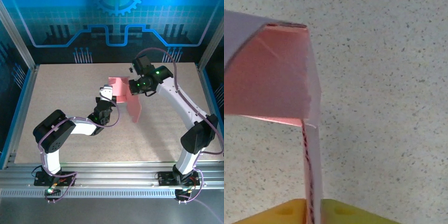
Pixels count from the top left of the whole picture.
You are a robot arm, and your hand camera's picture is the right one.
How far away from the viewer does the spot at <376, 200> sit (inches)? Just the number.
12.3
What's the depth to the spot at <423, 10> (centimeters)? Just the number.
33.5
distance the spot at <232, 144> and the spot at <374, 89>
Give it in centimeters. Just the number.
20.3
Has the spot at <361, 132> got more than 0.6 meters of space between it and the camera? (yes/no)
No.
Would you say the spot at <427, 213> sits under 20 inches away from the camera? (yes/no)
Yes.
